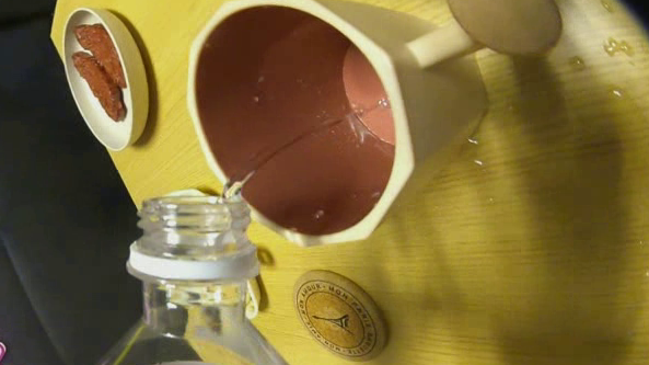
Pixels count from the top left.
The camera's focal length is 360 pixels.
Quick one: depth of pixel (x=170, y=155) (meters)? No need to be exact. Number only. 0.38
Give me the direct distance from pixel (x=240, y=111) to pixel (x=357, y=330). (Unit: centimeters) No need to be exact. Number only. 22
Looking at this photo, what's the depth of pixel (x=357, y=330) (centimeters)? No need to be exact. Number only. 27
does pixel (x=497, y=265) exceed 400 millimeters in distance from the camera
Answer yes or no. No
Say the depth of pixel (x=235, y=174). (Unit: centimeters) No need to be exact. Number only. 13
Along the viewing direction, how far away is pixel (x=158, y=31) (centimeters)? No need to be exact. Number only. 28
